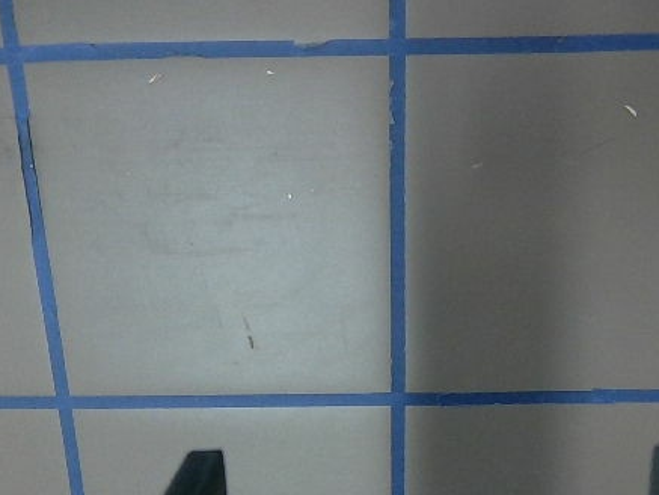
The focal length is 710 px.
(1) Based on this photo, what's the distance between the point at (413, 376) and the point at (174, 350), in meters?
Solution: about 0.168 meters
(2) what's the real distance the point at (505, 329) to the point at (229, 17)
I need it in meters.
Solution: about 0.269 meters
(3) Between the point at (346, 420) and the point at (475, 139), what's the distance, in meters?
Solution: about 0.215 meters
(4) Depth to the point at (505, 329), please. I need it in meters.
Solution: about 0.475 meters
